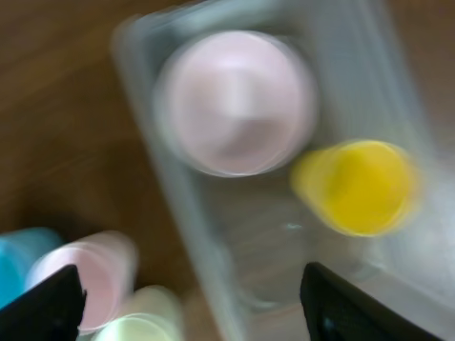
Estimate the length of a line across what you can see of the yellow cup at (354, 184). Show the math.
Actual span: about 7.2 cm
Edges: (344, 144), (368, 235)
Apparent span = sqrt((368 - 344)^2 + (235 - 144)^2) = 94 px
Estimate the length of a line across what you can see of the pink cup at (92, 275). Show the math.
Actual span: about 7.0 cm
Edges: (62, 247), (123, 303)
Apparent span = sqrt((123 - 62)^2 + (303 - 247)^2) = 83 px
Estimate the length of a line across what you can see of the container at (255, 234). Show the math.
Actual span: about 27.9 cm
Edges: (176, 219), (429, 138)
Apparent span = sqrt((429 - 176)^2 + (219 - 138)^2) = 266 px
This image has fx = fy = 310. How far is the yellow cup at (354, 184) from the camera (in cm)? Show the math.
Distance = focal length * actual span / apparent span = 310 * 7.2 / 94 = 23.7 cm
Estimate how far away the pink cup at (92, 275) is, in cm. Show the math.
Distance = focal length * actual span / apparent span = 310 * 7.0 / 83 = 26.1 cm
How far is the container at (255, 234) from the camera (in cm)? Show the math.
Distance = focal length * actual span / apparent span = 310 * 27.9 / 266 = 32.5 cm
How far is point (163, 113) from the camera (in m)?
0.258
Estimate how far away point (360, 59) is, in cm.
31.8
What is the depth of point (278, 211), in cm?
33.0
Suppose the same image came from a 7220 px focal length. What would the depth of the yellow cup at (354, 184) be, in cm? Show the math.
Distance = focal length * actual span / apparent span = 7220 * 7.2 / 94 = 553.0 cm
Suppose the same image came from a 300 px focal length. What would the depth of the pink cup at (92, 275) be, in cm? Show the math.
Distance = focal length * actual span / apparent span = 300 * 7.0 / 83 = 25.3 cm
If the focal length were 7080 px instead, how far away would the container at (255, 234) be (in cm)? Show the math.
Distance = focal length * actual span / apparent span = 7080 * 27.9 / 266 = 742.6 cm
